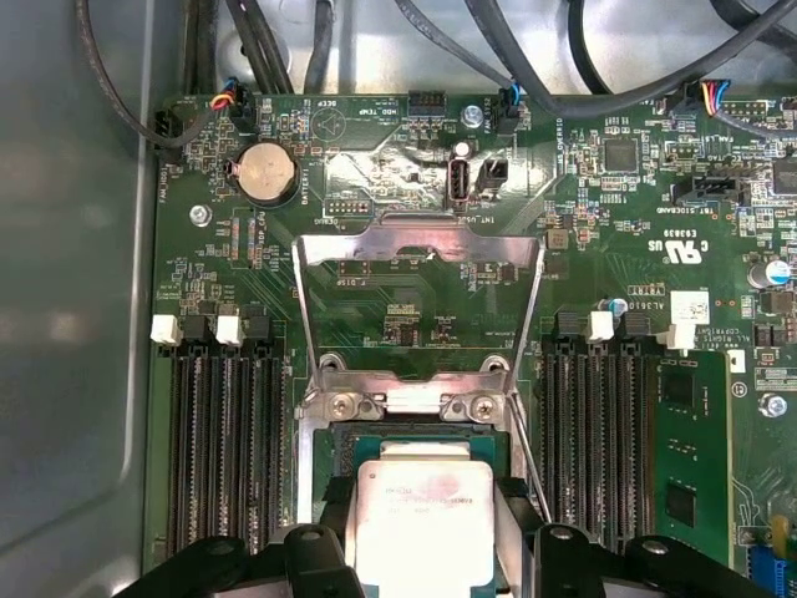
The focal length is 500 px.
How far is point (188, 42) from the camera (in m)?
0.190
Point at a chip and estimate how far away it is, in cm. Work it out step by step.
Position in the image: (618, 150)
Edges: (604, 155), (636, 155)
Span in the image = 636 - 604 = 32 px
True span ≈ 1.1 cm
Distance from the camera = focal length · true span / span in the image = 500 · 1.1 / 32 = 17.2 cm
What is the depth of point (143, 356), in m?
0.165
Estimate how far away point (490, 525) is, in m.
0.153
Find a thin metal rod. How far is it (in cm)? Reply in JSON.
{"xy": [513, 398], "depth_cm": 16.4}
